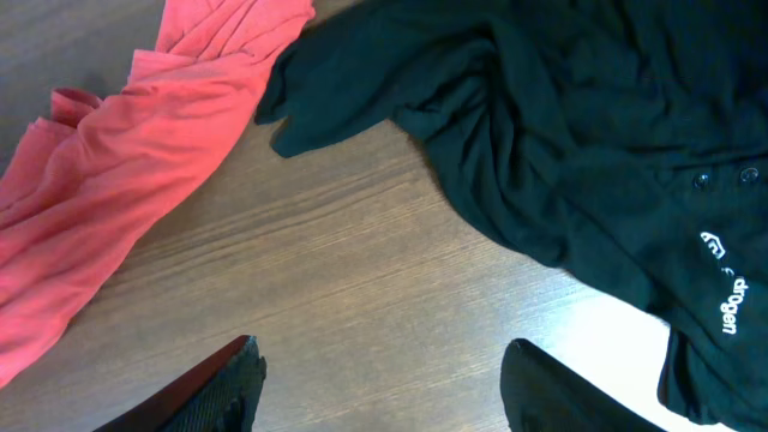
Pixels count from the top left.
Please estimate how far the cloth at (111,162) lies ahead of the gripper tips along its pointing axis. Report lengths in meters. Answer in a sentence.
Ignoring sideways offset, the cloth at (111,162) is ahead of the fingertips along the gripper's axis by 0.259 meters.
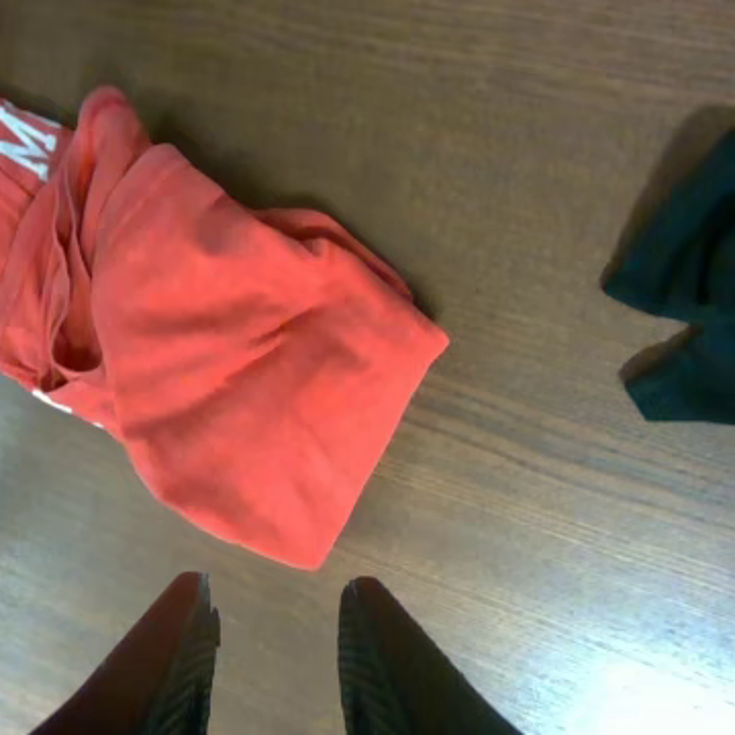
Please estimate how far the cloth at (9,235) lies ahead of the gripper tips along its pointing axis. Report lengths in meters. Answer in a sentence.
Ignoring sideways offset, the cloth at (9,235) is ahead of the fingertips along the gripper's axis by 0.283 meters.
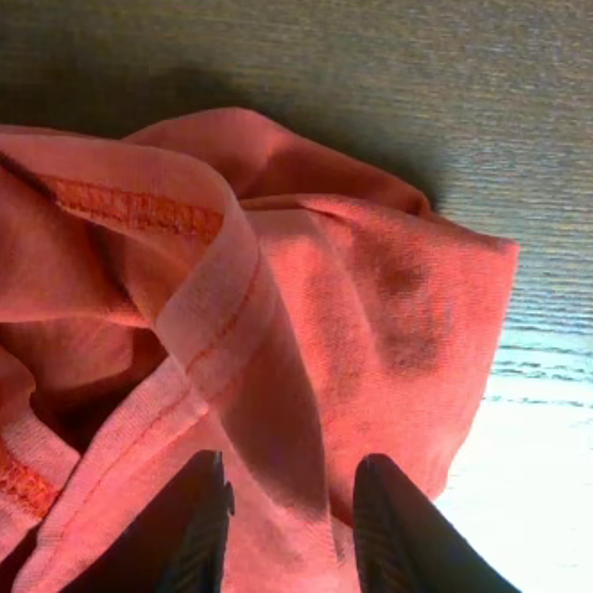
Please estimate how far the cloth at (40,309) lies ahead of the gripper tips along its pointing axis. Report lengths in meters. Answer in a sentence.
Ignoring sideways offset, the cloth at (40,309) is ahead of the fingertips along the gripper's axis by 0.027 meters.
